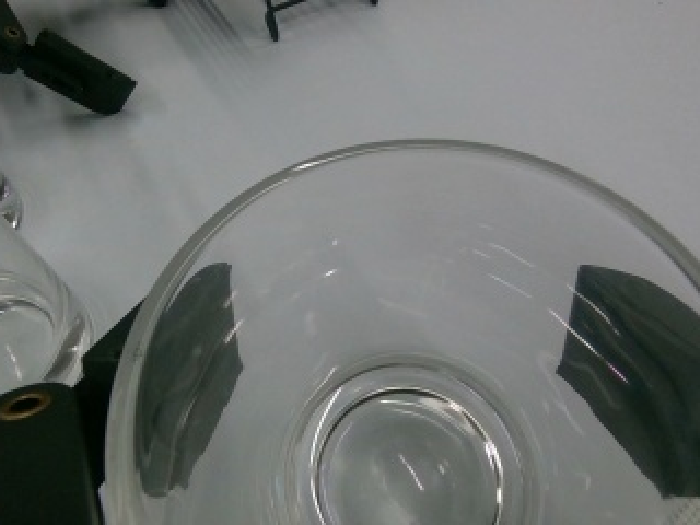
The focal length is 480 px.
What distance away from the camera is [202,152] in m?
0.215

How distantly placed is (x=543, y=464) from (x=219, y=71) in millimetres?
231

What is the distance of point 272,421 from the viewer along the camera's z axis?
0.400ft

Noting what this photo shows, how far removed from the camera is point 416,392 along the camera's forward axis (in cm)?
12.9

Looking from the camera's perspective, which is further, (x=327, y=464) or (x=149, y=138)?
(x=149, y=138)

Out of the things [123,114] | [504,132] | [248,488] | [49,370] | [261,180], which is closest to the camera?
[248,488]

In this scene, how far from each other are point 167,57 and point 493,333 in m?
0.226

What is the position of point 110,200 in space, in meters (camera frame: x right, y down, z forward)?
(-0.101, -0.026, 0.203)

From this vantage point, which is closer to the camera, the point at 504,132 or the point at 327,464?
the point at 327,464

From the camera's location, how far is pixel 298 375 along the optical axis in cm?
13.1

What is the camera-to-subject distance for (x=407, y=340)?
0.140 m

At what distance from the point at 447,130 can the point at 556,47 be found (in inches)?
3.30

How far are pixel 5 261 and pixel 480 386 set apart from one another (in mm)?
174

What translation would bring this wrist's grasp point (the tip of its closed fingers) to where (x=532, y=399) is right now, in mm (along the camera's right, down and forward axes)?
(34, 28, 7)

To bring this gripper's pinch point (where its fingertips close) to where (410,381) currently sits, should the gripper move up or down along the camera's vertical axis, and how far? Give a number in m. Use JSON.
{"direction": "down", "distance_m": 0.027}

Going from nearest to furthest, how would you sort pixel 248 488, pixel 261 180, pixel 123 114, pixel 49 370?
1. pixel 248 488
2. pixel 49 370
3. pixel 261 180
4. pixel 123 114

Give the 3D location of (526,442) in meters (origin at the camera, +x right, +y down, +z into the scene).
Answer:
(0.042, 0.043, 0.112)

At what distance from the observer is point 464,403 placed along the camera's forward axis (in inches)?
4.92

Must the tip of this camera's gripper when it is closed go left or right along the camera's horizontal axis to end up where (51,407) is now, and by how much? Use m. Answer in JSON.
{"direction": "left", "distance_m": 0.051}

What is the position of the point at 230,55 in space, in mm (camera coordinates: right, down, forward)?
(-63, -110, 253)

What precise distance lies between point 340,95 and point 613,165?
126 millimetres

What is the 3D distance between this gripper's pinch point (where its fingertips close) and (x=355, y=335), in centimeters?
3.3

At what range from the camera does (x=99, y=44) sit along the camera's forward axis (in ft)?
0.881

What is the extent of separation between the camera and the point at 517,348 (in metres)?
0.131

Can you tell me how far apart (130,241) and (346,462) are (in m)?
0.127

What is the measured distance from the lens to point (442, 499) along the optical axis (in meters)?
0.107

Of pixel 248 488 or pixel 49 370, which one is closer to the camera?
pixel 248 488
